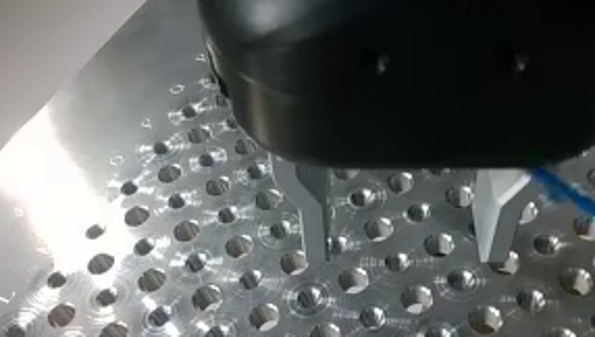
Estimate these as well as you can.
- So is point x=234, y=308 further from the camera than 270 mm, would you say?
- no
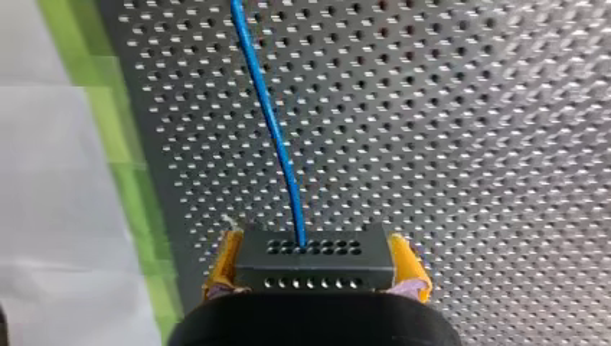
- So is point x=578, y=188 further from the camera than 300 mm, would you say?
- yes
